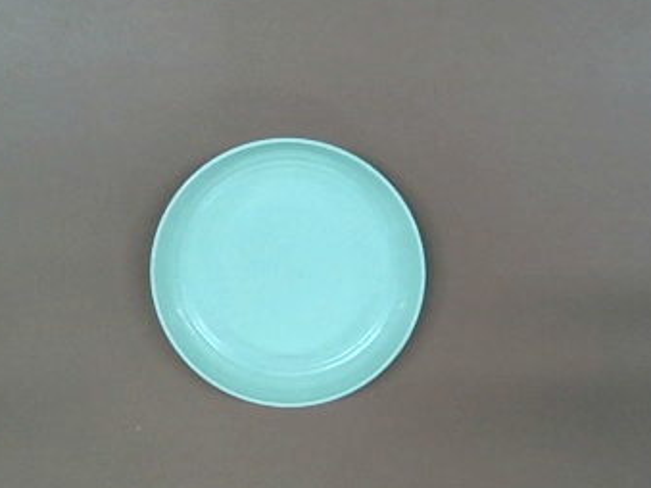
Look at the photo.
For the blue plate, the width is 19.8 cm.
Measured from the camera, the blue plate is 55.6 cm away.
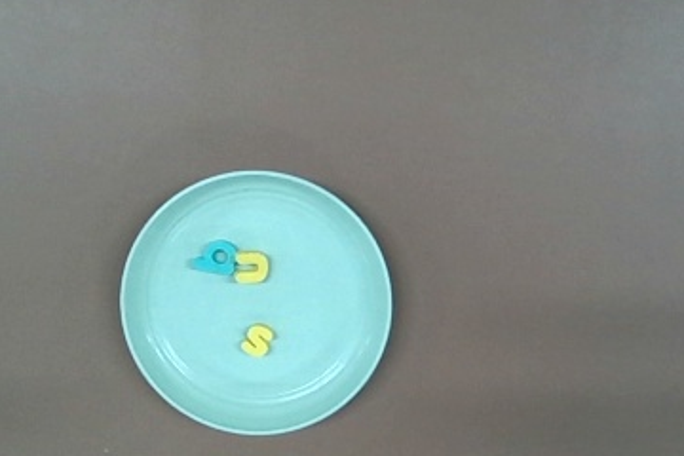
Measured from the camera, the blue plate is 55.8 cm away.
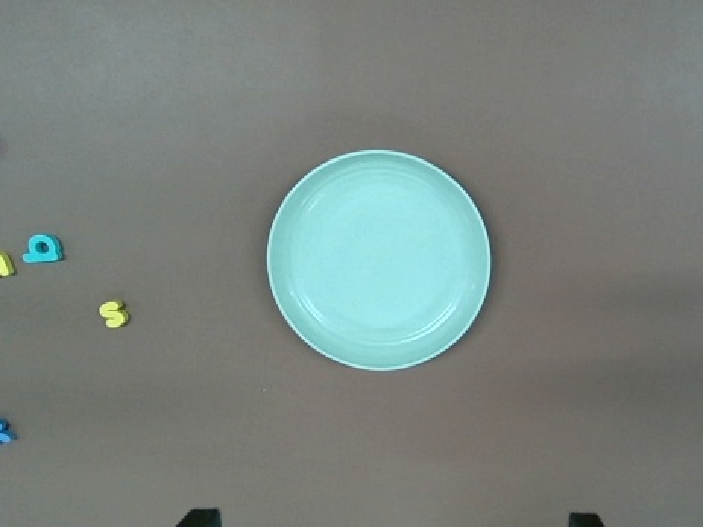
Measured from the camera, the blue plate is 53.7 cm away.
